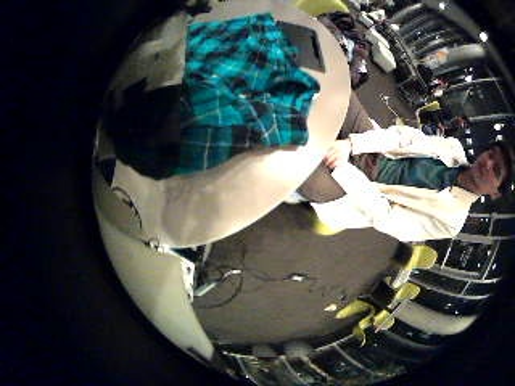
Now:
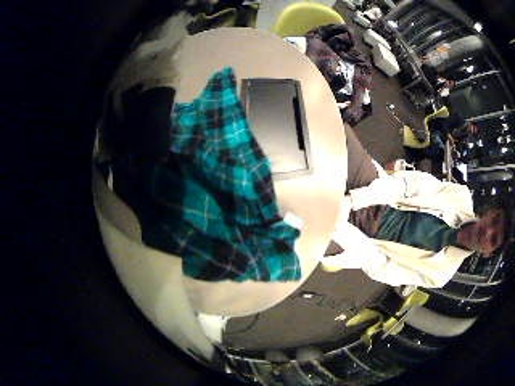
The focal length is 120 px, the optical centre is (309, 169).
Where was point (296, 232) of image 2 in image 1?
[315, 88]
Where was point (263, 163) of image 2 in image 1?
[292, 48]
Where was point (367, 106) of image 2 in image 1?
[364, 74]
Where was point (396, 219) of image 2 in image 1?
[394, 167]
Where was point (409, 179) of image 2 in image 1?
[403, 130]
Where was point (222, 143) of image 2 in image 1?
[264, 37]
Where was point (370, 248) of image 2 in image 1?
[372, 192]
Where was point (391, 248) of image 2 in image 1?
[393, 191]
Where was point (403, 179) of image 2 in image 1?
[397, 130]
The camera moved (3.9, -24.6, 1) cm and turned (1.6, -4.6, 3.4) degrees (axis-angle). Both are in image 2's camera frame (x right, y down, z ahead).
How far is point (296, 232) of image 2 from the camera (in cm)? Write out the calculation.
In image 1: (315, 88)
Lens distortion: too large to triangulate
Estimated depth ≈ 18.5 cm
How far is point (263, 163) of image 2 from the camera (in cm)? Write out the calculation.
In image 1: (292, 48)
Lens distortion: too large to triangulate
Estimated depth ≈ 19.2 cm
